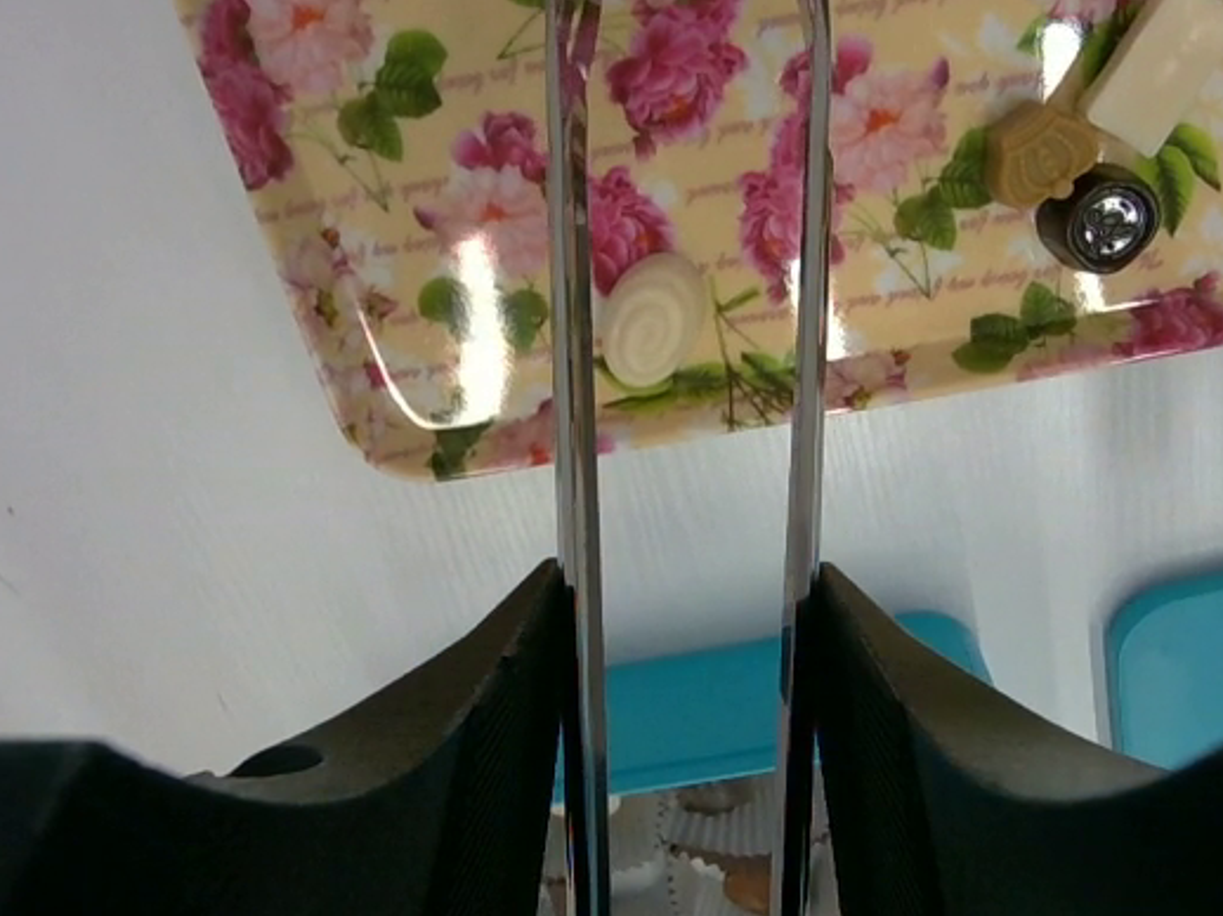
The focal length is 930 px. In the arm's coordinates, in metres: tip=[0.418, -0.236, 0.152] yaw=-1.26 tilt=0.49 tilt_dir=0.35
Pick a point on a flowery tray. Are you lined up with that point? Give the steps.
Flowery tray: at (367, 36)
Going straight down, the gripper lands at: (701, 363)
Error right in the picture: about -0.085 m
Error up in the picture: about 0.088 m
Picture right, in the arm's axes = (cos(yaw), sin(yaw)) = (cos(-1.26), sin(-1.26)) = (0.306, -0.952)
Picture up, in the arm's axes = (-sin(yaw), cos(yaw)) = (0.952, 0.306)
Move = error right * picture right + error up * picture up = -0.085 * (0.306, -0.952) + 0.088 * (0.952, 0.306) = (0.058, 0.108) m
Goal = tip + move = (0.418, -0.236) + (0.058, 0.108) = (0.476, -0.128) m
Distance to move = sqrt(0.058^2 + 0.108^2) = 0.123 m
Lined up (within 0.02 m)? 0.123 >= 0.02, so no
